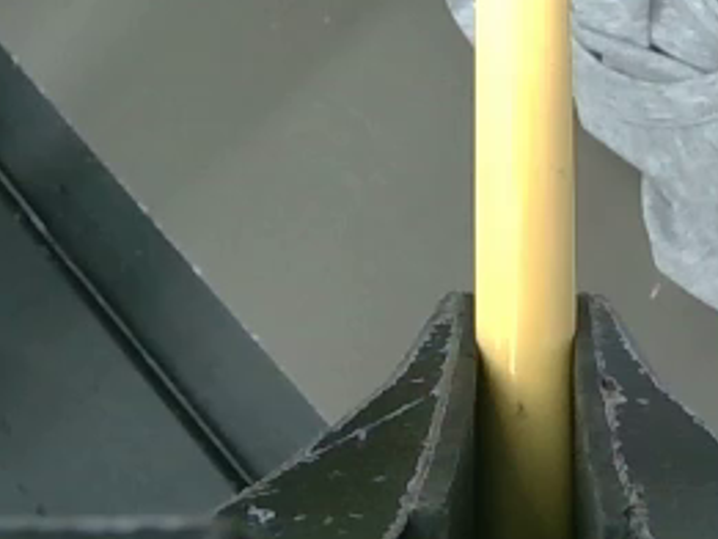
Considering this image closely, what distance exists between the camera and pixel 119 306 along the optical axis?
47.6 cm

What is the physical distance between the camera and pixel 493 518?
114mm

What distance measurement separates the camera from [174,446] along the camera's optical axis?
437mm

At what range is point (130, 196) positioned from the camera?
0.47m

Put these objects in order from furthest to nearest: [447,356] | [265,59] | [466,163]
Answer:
[265,59] → [466,163] → [447,356]

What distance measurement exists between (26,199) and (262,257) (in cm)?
12.1

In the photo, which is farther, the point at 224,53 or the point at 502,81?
the point at 224,53

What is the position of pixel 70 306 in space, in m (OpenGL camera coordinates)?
(-0.114, -0.014, -0.464)

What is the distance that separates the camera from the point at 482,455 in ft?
0.37

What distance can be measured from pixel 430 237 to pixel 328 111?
0.07 m

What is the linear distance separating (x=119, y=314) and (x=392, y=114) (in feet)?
0.46

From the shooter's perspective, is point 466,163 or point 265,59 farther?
point 265,59

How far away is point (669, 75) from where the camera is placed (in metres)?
0.35

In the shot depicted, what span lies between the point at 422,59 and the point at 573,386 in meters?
0.34

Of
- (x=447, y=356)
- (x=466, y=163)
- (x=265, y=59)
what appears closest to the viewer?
(x=447, y=356)

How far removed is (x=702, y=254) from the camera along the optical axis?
1.231ft

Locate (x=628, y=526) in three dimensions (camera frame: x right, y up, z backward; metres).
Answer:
(0.018, -0.018, -0.073)

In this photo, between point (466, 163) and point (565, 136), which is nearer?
point (565, 136)

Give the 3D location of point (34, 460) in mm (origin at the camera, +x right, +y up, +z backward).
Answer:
(-122, -72, -450)

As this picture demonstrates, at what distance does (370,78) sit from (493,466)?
351 mm

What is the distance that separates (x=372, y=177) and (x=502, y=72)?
1.040ft

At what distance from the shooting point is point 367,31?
0.46m

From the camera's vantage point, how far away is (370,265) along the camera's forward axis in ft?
1.42
